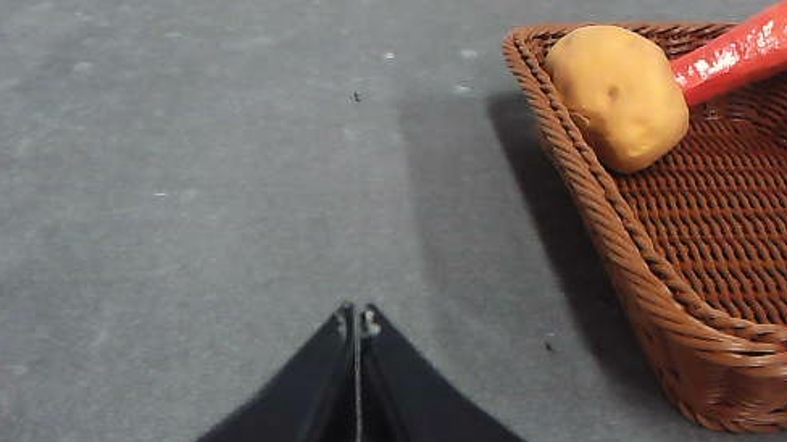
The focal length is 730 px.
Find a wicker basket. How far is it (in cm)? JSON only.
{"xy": [729, 244], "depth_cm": 34.5}
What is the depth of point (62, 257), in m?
0.349
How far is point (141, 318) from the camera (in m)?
0.314
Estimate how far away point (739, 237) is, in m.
0.350
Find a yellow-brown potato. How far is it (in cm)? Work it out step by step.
Pixel: (612, 76)
Opposite edges: (583, 28), (661, 156)
Span in the image = sqrt((661 - 583)^2 + (156 - 28)^2) = 150 px
Actual span ≈ 8.2 cm
Distance from the camera = focal length * actual span / span in the image = 730 * 8.2 / 150 = 39.9 cm
